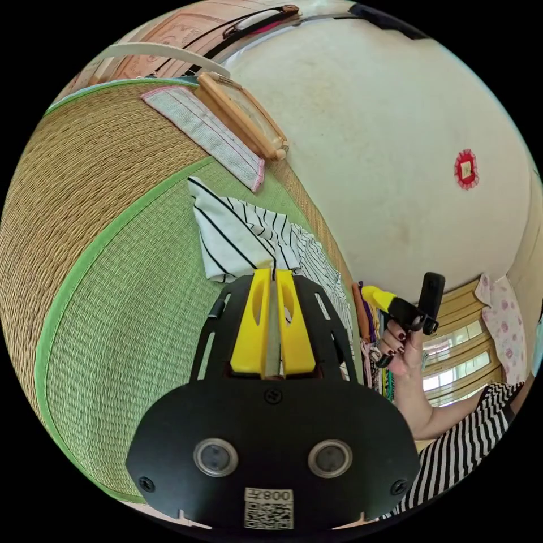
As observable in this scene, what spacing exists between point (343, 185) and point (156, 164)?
3.617ft

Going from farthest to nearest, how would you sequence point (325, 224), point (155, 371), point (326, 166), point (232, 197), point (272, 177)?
point (325, 224) → point (326, 166) → point (272, 177) → point (232, 197) → point (155, 371)

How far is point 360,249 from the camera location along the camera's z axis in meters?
1.371

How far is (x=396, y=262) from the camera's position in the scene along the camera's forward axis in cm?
139.8

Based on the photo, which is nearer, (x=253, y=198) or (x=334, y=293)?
(x=253, y=198)

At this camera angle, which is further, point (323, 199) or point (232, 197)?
point (323, 199)

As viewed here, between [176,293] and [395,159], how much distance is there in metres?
1.293

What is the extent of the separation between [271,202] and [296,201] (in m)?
0.304

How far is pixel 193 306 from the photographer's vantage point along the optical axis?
20.8 centimetres

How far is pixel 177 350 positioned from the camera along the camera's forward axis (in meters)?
0.168

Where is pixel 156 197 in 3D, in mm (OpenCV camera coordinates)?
(-181, -122, 192)

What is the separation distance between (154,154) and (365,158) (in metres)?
1.104

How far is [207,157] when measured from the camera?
30.9cm

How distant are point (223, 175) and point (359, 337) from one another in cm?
157.4

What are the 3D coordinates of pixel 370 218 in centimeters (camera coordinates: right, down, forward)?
(78.6, -45.9, 108.8)

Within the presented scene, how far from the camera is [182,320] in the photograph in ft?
0.617

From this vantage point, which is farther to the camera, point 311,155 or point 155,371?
point 311,155

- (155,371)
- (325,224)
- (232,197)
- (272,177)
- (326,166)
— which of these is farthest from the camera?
(325,224)

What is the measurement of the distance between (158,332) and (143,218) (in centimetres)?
15.7

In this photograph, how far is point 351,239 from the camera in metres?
1.306

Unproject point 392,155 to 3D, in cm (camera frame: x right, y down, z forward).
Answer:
(75.8, -76.4, 65.4)

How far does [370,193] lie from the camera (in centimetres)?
92.3

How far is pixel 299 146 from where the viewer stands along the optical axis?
78.4cm
